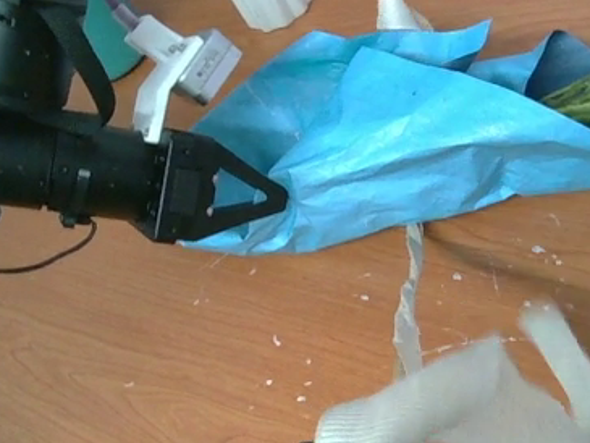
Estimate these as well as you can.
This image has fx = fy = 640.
In this image, the spot at [168, 317] is behind the spot at [349, 343] by roughly 89 mm.
For the spot at [76, 372] versus the spot at [107, 52], closer to the camera is the spot at [76, 372].
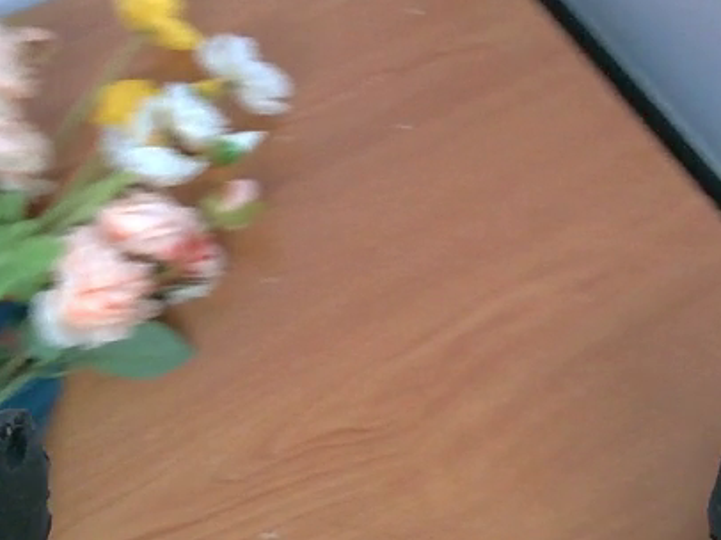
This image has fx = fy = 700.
In this image, the spot at [480, 7] is behind the spot at [414, 478] by roughly 122 mm.
